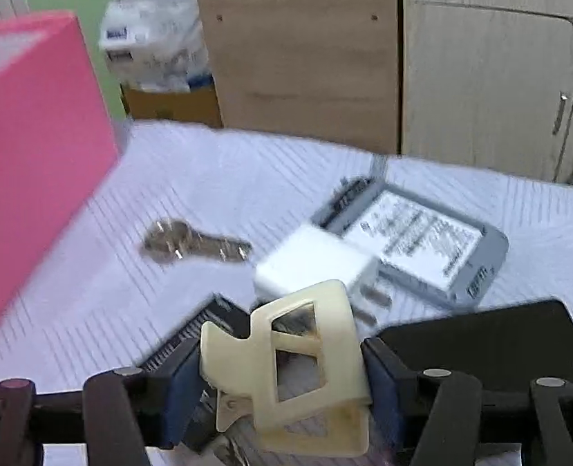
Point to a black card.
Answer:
(224, 316)

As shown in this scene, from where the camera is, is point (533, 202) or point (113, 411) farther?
point (533, 202)

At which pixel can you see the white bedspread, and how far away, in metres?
[562, 254], 0.245 metres

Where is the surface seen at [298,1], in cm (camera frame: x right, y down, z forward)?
(2.8, -49.8, 103.1)

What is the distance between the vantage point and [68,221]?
29.0cm

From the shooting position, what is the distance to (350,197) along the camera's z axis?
276 mm

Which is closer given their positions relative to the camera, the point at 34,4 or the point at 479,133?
the point at 479,133

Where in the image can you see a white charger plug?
(313,267)

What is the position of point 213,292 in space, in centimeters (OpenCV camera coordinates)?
(-3.5, 2.9, 24.7)

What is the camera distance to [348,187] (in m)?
0.283

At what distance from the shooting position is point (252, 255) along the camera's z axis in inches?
10.41

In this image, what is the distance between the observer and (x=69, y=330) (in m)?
0.238

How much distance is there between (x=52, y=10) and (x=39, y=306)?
1663 millimetres

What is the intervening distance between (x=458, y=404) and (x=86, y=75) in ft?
0.922

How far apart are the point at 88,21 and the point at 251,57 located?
0.744m

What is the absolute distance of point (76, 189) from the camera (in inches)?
11.54

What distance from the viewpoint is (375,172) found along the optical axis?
0.297 m

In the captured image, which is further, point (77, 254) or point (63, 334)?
point (77, 254)

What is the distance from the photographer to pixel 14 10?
1.575 meters

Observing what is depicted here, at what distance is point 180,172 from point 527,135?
3.249ft
